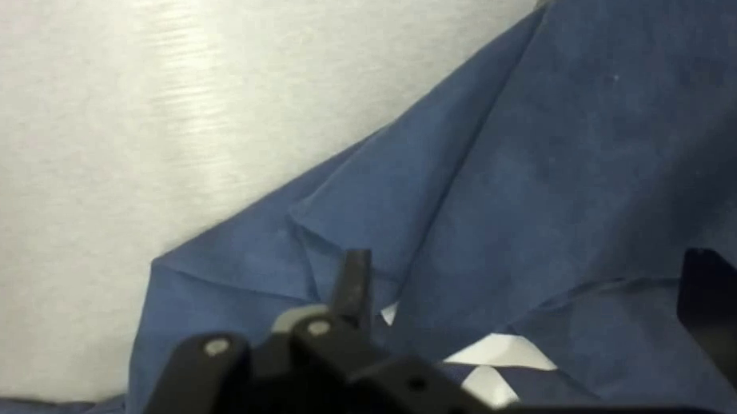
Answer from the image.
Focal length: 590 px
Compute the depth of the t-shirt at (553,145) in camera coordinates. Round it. approx. 18 cm
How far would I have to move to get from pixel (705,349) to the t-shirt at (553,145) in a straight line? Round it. approx. 7 cm
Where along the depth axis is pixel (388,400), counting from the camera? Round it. approx. 9 cm
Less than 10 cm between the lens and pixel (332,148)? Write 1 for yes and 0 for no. 0
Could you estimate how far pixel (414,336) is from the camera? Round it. approx. 21 cm
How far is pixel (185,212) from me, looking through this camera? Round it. approx. 24 cm
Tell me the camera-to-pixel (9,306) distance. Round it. approx. 25 cm
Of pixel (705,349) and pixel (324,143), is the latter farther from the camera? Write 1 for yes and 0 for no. 1
